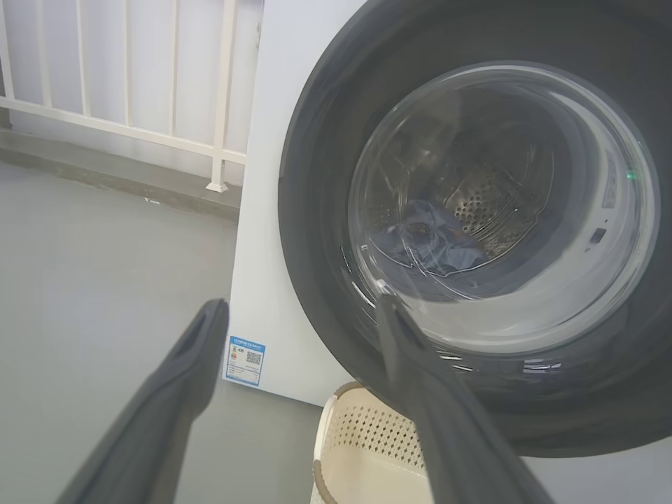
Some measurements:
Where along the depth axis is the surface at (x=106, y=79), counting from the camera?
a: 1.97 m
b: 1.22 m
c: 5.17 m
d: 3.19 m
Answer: b: 1.22 m
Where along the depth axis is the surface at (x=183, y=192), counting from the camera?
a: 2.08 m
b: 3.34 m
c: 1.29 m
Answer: c: 1.29 m
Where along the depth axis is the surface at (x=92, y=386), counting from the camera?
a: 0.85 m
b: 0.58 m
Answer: b: 0.58 m
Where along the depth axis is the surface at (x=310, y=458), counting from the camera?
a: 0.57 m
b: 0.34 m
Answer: a: 0.57 m
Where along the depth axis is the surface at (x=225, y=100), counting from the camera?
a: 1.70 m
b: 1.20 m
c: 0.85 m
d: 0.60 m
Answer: b: 1.20 m
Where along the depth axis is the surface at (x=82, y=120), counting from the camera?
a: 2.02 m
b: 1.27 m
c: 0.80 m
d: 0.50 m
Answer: b: 1.27 m
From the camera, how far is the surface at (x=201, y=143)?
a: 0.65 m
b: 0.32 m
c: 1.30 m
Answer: c: 1.30 m
